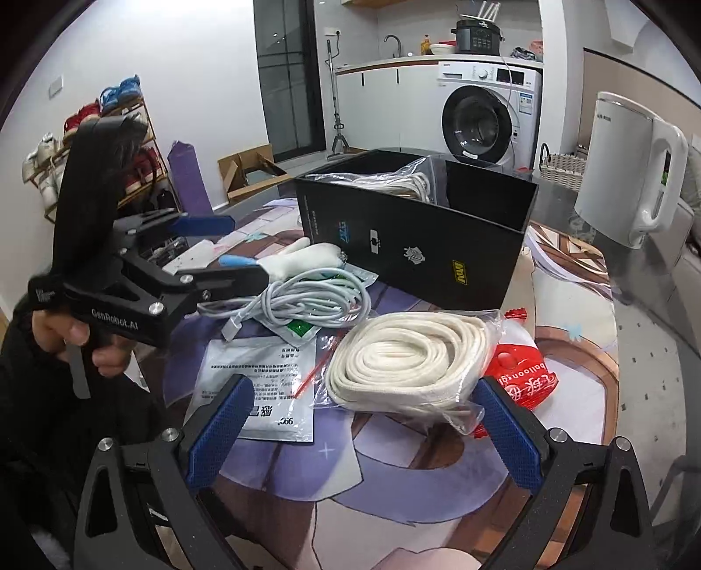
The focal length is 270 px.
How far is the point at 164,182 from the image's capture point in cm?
98.0

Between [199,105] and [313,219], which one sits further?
[199,105]

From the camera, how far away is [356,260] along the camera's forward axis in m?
0.211

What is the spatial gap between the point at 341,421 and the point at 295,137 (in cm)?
249.2

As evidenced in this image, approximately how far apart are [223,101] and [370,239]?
1542 mm

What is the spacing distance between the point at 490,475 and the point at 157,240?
0.884 ft

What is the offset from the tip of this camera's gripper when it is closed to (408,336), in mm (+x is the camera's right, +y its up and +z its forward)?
(22, 20, 5)

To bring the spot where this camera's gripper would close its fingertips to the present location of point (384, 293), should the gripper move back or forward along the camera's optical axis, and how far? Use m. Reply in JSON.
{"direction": "forward", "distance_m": 0.071}

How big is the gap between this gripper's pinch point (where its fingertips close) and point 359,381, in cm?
0.8

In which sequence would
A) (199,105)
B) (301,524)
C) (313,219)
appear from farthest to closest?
(199,105), (313,219), (301,524)

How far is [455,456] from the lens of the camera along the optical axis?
0.112 m

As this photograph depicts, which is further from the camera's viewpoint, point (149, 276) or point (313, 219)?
point (313, 219)

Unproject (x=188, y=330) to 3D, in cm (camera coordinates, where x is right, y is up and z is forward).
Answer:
(-14.1, -2.2, 18.3)

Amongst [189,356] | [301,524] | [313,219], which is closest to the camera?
[301,524]

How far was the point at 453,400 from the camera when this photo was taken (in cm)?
10.3

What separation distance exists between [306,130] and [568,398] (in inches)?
101.29

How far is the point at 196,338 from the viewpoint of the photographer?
17.6cm

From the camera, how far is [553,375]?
0.113 meters

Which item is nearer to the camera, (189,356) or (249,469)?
(249,469)

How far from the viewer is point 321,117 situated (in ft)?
6.593

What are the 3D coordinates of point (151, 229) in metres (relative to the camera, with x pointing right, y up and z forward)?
(-0.163, 0.057, 0.154)

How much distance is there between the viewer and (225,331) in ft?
0.539

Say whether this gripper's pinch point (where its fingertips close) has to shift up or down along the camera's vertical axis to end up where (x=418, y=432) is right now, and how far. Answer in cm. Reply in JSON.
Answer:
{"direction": "down", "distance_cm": 2.9}

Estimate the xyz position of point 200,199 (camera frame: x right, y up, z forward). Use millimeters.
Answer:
(-765, 489, 1027)

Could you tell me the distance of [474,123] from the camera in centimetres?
118.2

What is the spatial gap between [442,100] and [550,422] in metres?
1.671

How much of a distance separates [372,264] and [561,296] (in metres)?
0.166
